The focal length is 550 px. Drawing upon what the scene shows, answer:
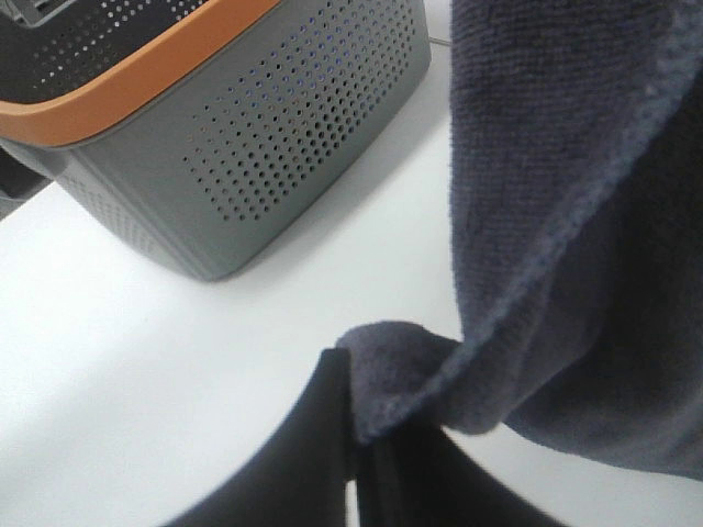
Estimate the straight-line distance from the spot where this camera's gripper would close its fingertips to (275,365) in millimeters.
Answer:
236

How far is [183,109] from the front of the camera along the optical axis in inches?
12.20

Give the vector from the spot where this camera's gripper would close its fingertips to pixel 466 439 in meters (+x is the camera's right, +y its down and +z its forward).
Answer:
(0.060, 0.072, 0.172)

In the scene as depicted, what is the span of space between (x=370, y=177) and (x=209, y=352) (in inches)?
6.86

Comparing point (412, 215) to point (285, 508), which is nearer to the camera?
point (285, 508)

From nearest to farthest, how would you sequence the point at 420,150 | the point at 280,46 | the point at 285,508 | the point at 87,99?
the point at 285,508 → the point at 87,99 → the point at 280,46 → the point at 420,150

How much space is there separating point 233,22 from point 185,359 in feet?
0.702

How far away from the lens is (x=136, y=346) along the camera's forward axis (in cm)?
38.6

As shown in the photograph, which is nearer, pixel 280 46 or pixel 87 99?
pixel 87 99

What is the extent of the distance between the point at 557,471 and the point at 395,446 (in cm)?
23.2

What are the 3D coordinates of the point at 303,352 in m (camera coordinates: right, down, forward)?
(-0.030, 0.069, 0.347)

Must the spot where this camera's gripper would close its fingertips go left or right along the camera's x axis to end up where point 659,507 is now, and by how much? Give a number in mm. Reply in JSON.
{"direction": "right", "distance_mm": 142}

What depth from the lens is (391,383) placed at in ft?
0.318

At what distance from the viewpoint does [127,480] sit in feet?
1.084

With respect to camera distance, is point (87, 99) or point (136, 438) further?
point (136, 438)

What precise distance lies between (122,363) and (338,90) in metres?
0.244

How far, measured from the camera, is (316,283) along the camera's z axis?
0.375 m

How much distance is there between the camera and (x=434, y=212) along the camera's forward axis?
0.383 m

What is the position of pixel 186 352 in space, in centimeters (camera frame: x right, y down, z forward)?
(-11.1, 7.3, 37.1)

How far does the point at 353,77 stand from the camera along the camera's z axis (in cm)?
40.2

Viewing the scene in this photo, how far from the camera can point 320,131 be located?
0.392 meters

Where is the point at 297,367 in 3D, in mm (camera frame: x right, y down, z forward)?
(-34, 77, 343)

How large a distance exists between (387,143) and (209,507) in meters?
0.395

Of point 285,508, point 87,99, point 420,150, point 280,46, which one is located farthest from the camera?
point 420,150

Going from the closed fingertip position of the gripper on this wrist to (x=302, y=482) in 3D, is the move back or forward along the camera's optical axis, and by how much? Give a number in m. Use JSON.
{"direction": "back", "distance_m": 0.051}

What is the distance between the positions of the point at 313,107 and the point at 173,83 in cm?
10.9

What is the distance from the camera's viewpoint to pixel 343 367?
10.5 centimetres
